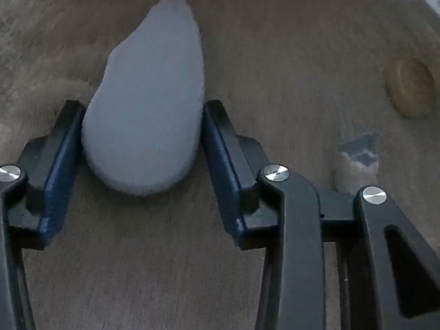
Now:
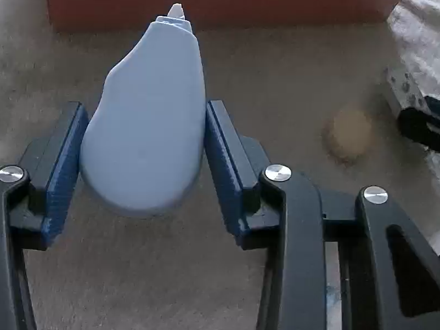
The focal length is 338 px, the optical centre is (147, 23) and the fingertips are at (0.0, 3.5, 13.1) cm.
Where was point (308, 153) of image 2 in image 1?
[370, 106]
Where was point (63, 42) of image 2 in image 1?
out of view
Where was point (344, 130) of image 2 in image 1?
[407, 82]
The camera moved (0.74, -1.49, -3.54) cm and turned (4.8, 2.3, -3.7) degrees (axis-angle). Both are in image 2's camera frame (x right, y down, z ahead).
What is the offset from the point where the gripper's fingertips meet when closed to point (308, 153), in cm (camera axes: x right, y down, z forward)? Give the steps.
Same point in image 1: (370, 106)
Lens distortion: too large to triangulate
Depth by eye ≈ 16.7 cm
Right of the camera ≈ 9.2 cm
Down from the camera ≈ 7.4 cm
Offset = (right, down, depth) - fingertips = (9.2, 7.4, 16.7) - (0.0, 3.5, 13.1) = (9.2, 3.9, 3.6) cm
Between the fingers? no
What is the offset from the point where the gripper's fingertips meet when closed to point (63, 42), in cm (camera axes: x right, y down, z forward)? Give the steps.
Same point in image 1: out of view, so can't triangulate
Depth by eye ≈ 19.1 cm
Right of the camera ≈ -4.9 cm
Down from the camera ≈ 1.1 cm
Offset = (right, down, depth) - fingertips = (-4.9, 1.1, 19.1) - (0.0, 3.5, 13.1) = (-4.9, -2.4, 6.0) cm
Between the fingers? no
